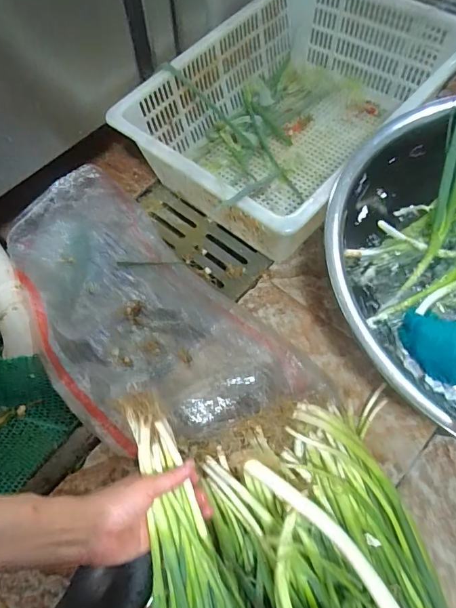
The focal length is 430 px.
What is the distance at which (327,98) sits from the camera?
0.97m

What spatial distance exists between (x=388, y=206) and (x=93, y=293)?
51.5 cm

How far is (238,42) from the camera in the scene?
88.4 centimetres

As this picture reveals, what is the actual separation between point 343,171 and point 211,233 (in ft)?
0.95

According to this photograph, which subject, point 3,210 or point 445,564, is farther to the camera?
point 3,210

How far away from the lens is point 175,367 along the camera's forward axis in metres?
0.69

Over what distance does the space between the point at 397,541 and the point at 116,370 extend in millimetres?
465

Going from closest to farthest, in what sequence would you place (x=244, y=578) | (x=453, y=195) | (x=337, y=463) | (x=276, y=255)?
(x=244, y=578)
(x=337, y=463)
(x=453, y=195)
(x=276, y=255)

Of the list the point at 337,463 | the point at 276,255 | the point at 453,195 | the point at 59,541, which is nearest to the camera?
the point at 59,541

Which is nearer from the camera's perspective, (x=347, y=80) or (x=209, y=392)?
(x=209, y=392)

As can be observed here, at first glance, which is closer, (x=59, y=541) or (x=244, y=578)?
(x=59, y=541)

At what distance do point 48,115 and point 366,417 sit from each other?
0.73m

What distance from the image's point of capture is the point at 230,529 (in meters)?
0.55

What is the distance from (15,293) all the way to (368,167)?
0.60m

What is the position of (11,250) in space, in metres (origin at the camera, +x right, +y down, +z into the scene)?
(-0.411, -0.102, 0.791)

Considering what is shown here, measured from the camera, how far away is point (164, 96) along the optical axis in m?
0.80

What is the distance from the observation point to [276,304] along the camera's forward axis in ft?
2.45

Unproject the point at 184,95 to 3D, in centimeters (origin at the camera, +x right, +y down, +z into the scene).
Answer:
(-8.5, -40.3, 82.1)

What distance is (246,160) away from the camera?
0.89 metres

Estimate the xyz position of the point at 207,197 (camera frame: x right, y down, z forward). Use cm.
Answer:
(-3.9, -19.8, 79.0)

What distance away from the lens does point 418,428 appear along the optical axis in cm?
64.2

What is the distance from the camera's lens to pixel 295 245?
2.542 feet

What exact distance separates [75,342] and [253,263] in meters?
0.34
